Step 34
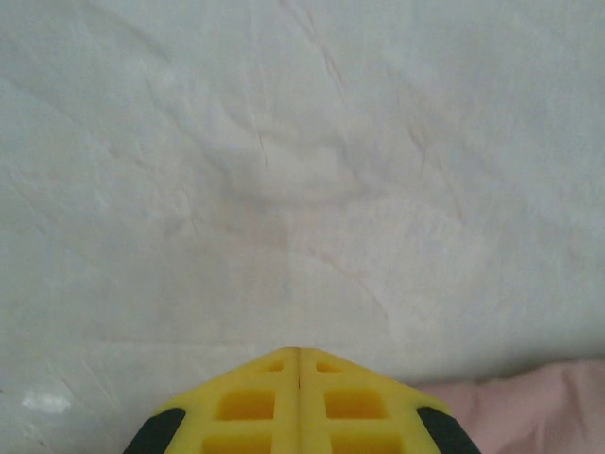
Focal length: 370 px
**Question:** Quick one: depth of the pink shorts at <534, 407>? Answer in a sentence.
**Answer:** The distance between the lens and the pink shorts at <534, 407> is 17.9cm.

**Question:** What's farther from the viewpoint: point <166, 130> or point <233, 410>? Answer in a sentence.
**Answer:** Comparing point <233, 410> and point <166, 130>, the more distant object is point <166, 130>.

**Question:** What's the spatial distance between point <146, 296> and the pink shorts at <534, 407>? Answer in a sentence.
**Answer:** The Euclidean distance from point <146, 296> to the pink shorts at <534, 407> measures 18.8cm.

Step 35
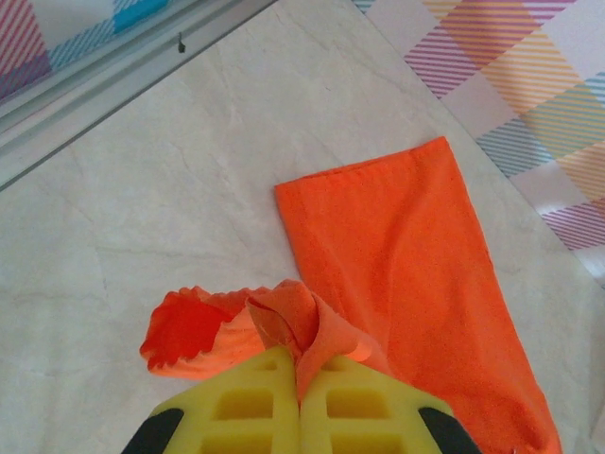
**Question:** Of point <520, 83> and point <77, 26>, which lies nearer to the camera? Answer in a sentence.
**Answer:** Weighing point <520, 83> against point <77, 26> for camera distance, the nearer is point <77, 26>.

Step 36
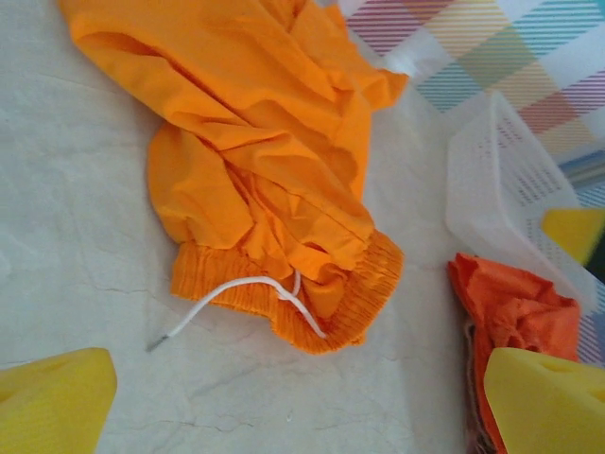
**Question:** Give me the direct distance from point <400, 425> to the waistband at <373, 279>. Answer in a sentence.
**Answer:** Measured point to point, point <400, 425> and the waistband at <373, 279> are 18.9cm apart.

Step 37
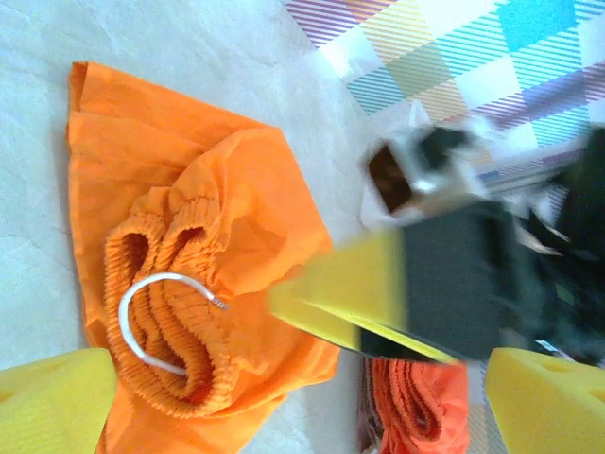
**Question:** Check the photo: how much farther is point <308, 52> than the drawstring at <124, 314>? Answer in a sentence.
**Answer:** Point <308, 52> sits deeper in the scene than the drawstring at <124, 314>, by 34.8cm.

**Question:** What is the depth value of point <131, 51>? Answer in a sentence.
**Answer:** From where the picture was taken, point <131, 51> is about 32.7cm away.

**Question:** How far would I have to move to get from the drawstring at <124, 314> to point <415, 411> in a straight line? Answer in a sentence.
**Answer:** The segment joining the drawstring at <124, 314> and point <415, 411> has a length of 38.4cm.

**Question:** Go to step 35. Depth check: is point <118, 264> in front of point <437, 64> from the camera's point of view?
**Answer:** Yep

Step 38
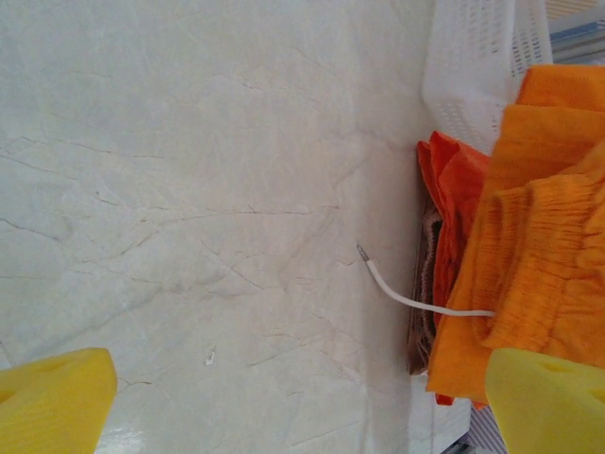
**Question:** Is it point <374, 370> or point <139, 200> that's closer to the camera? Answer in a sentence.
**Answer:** Between point <374, 370> and point <139, 200>, the one more in the foreground is point <139, 200>.

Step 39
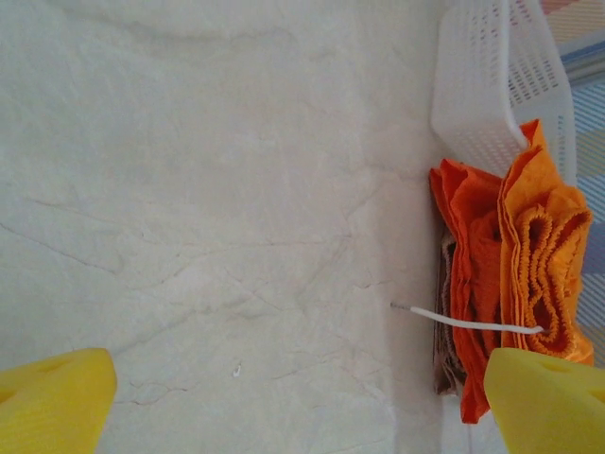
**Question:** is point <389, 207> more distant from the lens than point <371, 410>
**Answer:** Yep

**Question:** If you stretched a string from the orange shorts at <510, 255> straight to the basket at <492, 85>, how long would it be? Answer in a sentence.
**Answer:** A straight line from the orange shorts at <510, 255> to the basket at <492, 85> would be 18.4cm long.

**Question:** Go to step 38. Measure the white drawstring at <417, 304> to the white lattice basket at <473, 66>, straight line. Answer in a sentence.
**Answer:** The white drawstring at <417, 304> and the white lattice basket at <473, 66> sit about 25.6cm from each other.

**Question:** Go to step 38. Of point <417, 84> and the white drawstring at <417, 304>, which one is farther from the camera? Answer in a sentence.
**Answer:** Of the white drawstring at <417, 304> and point <417, 84>, the one with the larger depth is point <417, 84>.

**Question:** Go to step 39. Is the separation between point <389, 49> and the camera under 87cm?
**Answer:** Yep

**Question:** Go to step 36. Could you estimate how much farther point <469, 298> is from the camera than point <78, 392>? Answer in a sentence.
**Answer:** The additional distance from the camera to point <469, 298>, beyond point <78, 392>, is 41.7cm.

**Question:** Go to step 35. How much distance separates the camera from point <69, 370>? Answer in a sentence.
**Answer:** Point <69, 370> has a depth from the camera of 31.9cm.

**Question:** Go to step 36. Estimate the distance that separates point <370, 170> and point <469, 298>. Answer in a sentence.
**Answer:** The distance of point <370, 170> from point <469, 298> is about 21.7cm.

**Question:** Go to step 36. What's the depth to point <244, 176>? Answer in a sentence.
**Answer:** The distance from the camera to point <244, 176> is 29.9cm.

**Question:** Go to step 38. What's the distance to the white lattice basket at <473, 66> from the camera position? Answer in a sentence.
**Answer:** Judging by eye, the white lattice basket at <473, 66> is 38.8cm from the camera.

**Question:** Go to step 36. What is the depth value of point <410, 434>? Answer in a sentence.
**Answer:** Point <410, 434> appears at a camera distance of 40.5cm.

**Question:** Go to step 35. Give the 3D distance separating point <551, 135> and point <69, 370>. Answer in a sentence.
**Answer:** The real-world distance between point <551, 135> and point <69, 370> is approximately 64.7cm.

